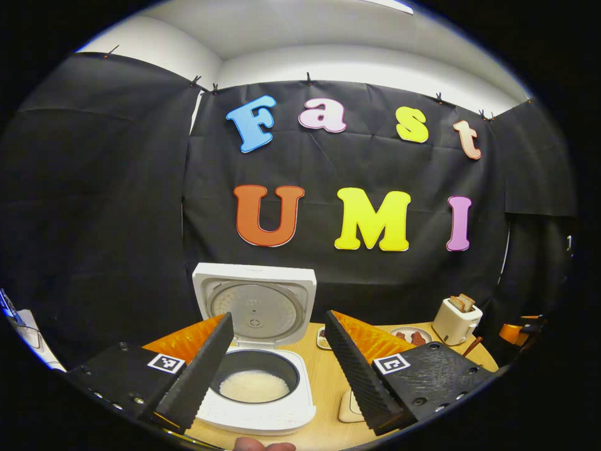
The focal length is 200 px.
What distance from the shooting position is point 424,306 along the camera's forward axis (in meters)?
0.781

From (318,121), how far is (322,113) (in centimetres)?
5.4

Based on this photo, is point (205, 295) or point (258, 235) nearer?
point (205, 295)

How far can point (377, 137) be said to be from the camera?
0.781m

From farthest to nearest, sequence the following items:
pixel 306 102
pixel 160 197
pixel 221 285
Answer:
1. pixel 306 102
2. pixel 160 197
3. pixel 221 285

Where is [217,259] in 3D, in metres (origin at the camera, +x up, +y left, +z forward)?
(-0.177, 0.383, 0.858)

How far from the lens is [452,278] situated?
761 mm

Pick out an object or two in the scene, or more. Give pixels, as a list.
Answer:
- white rice cooker (263, 413)

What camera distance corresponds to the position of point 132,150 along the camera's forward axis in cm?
53.2

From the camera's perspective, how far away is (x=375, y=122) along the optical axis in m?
0.773

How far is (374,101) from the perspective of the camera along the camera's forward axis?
760mm

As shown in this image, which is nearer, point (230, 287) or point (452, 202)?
point (230, 287)

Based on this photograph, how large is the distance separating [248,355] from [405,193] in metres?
0.877

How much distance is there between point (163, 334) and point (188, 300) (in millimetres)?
258

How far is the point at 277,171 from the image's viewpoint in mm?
843

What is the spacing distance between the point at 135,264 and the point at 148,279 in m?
0.094

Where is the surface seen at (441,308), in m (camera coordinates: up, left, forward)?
(-0.357, -0.555, 0.567)

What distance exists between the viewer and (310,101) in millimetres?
801
